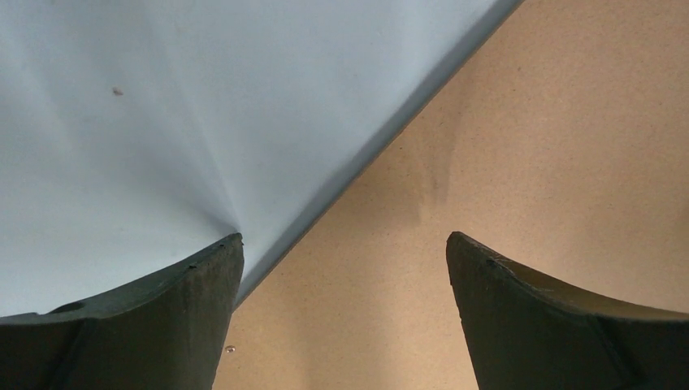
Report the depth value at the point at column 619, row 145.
160 mm
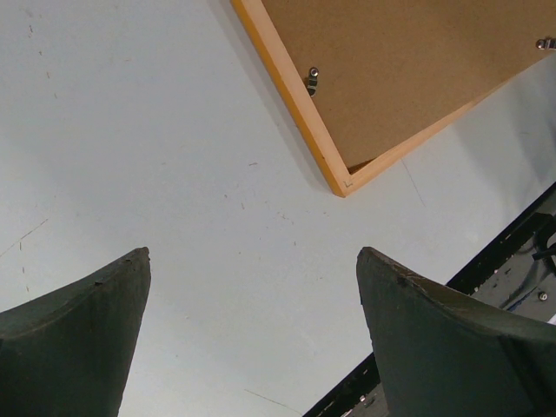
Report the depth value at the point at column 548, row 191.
456 mm
